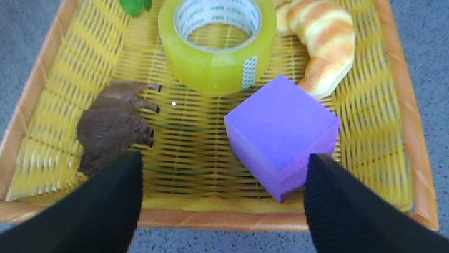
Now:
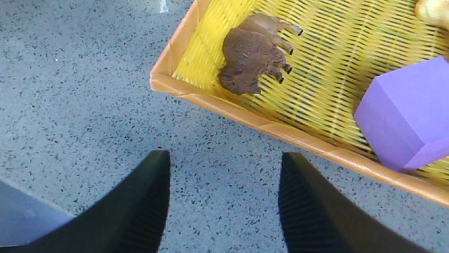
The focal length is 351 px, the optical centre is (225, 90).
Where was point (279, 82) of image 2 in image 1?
[150, 146]
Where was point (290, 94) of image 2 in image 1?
[167, 154]
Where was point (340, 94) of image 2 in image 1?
[217, 135]
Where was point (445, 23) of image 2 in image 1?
[294, 32]
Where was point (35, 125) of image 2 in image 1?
out of view
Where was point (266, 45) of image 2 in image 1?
[119, 118]
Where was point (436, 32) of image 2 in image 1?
[292, 41]
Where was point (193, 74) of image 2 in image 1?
[40, 180]
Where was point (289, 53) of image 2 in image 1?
[156, 111]
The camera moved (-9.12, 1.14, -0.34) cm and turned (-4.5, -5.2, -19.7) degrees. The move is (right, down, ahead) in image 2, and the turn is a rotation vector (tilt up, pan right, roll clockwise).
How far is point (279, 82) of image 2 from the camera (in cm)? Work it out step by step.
Same point in image 1: (150, 146)
Lens distortion: small
Corrected for the turn = (150, 146) rotated by (4.5, 5.2, 19.7) degrees = (173, 95)
Parallax in x = 173 - 279 = -106 px
Pixels from centre = 173 - 225 = -52 px
Depth = (focal length * move right - pixels from centre * move ahead) / parallax = (351 * (-9.12) - (-52) * (-0.34)) / (-106) = (-3201.12 - 17.68) / (-106) = -3218.8 / (-106) = 30.4 cm
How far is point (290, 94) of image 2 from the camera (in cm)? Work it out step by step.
Same point in image 1: (167, 154)
Lens distortion: small
Corrected for the turn = (167, 154) rotated by (4.5, 5.2, 19.7) degrees = (186, 108)
Parallax in x = 186 - 290 = -104 px
Pixels from centre = 186 - 225 = -39 px
Depth = (focal length * move right - pixels from centre * move ahead) / parallax = (351 * (-9.12) - (-39) * (-0.34)) / (-104) = (-3201.12 - 13.26) / (-104) = -3214.38 / (-104) = 30.9 cm
